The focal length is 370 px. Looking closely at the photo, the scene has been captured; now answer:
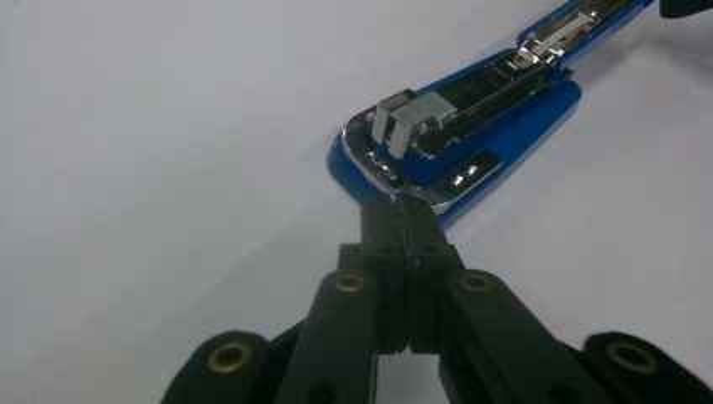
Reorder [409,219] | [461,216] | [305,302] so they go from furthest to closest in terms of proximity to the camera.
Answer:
[461,216], [305,302], [409,219]

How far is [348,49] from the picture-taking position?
0.660 feet

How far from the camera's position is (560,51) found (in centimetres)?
16.5

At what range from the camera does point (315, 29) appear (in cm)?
20.9

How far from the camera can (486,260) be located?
136mm

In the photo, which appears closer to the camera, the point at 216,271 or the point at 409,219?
the point at 409,219

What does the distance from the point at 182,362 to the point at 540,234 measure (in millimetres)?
135

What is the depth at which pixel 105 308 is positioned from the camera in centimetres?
11.3

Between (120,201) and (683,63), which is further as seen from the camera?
(683,63)

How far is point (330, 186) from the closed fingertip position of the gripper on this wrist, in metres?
0.042

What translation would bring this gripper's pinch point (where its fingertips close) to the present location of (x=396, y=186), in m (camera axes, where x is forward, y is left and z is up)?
(0.018, -0.004, 0.013)

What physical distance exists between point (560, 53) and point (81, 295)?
21.1 centimetres

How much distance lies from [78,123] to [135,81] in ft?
0.106

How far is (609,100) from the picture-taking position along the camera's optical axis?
0.201 metres

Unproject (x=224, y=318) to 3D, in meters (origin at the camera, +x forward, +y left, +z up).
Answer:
(0.115, 0.042, -0.037)

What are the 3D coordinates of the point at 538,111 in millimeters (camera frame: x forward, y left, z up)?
(170, -85, 42)

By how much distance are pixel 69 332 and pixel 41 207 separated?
0.166 ft

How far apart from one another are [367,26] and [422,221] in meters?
0.168

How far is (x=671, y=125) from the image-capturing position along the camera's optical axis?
19.4 cm

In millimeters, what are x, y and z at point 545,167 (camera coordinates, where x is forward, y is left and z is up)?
(166, -86, 16)

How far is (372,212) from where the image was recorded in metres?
0.095

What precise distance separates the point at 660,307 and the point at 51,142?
24.3 centimetres

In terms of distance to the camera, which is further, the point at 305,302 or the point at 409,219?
the point at 305,302

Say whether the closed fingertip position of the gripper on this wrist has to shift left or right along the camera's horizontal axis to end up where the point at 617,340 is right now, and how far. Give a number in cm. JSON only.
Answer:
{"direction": "right", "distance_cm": 3.3}

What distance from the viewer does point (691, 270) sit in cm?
14.3

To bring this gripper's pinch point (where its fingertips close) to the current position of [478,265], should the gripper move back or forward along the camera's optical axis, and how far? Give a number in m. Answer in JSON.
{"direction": "forward", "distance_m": 0.021}

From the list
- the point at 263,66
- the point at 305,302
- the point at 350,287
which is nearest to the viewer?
the point at 350,287
